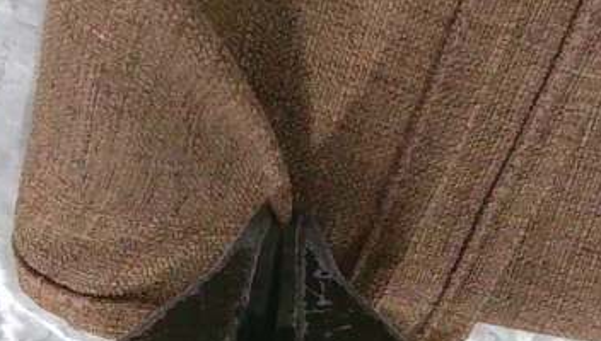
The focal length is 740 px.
1. please estimate depth for the spot at x=550, y=4
[A] 4.6 inches [B] 17.8 inches [C] 34.9 inches [D] 9.1 inches
[A]
2. Is the spot at x=297, y=302 further back in the scene than the spot at x=564, y=242?
[A] No [B] Yes
[A]
3. I'd like to know the distance between the spot at x=297, y=302 and the spot at x=21, y=41.
[A] 3.1 inches [B] 6.0 inches
[A]
4. How much distance separates the camera from the spot at x=23, y=123?
[A] 5.9 inches [B] 10.1 inches [C] 3.4 inches [D] 2.0 inches
[A]
5. For this image, is the spot at x=168, y=323 less than 1.9 inches away from the camera?
[A] No [B] Yes
[A]
